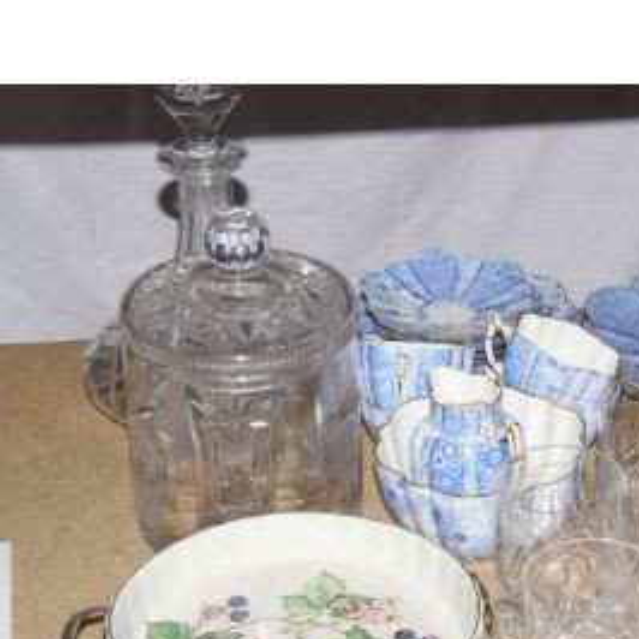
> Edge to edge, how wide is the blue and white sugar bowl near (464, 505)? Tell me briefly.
About 0.4 ft.
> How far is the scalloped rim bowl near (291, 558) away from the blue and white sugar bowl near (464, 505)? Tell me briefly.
I'd say 0.4 ft.
